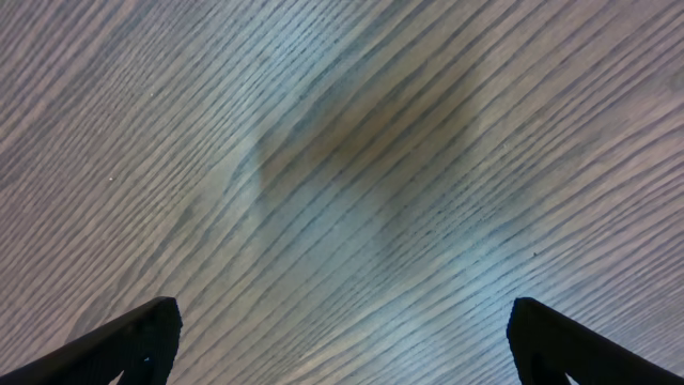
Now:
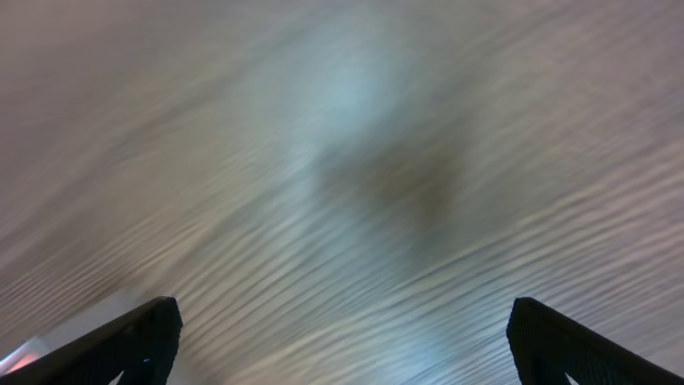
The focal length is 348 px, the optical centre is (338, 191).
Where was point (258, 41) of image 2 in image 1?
[44, 95]
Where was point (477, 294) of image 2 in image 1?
[399, 349]
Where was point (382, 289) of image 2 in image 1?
[289, 361]
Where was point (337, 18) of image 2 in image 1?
[137, 47]
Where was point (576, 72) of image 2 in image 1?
[470, 65]
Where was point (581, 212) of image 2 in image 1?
[505, 239]
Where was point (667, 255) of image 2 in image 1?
[612, 270]
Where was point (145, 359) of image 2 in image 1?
on the gripper
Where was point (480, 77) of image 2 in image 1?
[345, 94]
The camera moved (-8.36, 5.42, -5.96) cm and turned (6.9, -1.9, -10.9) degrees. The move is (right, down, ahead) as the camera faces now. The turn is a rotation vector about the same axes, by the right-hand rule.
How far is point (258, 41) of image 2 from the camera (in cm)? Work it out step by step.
In image 1: (44, 95)
Lens distortion: small
With the camera's turn undone = (44, 95) rotated by (-6.9, 1.9, 10.9) degrees = (91, 91)
Disparity in x = 91 - 258 = -167 px
Pixels from centre = 91 - 338 = -247 px
Depth = (focal length * move right - pixels from centre * move ahead) / disparity = (348 * (-8.36) - (-247) * (-5.96)) / (-167) = (-2909.28 - 1472.12) / (-167) = -4381.4 / (-167) = 26.2 cm
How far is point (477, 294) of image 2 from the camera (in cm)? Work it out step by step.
In image 1: (399, 349)
Lens distortion: small
With the camera's turn undone = (399, 349) rotated by (-6.9, 1.9, 10.9) degrees = (378, 414)
Disparity in y = 414 - 294 = 120 px
Pixels from centre = 414 - 191 = 223 px
Depth = (focal length * move down - pixels from centre * move ahead) / disparity = (348 * 5.42 - 223 * (-5.96)) / 120 = (1886.16 - (-1329.08)) / 120 = 3215.24 / 120 = 26.8 cm
